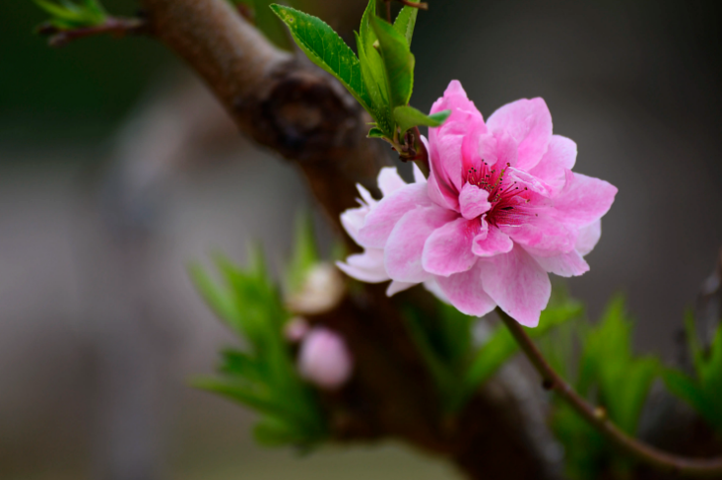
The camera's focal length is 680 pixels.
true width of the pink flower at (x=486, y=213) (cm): 4.3
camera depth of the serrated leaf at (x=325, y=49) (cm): 10.6
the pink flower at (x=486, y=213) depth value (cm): 11.0
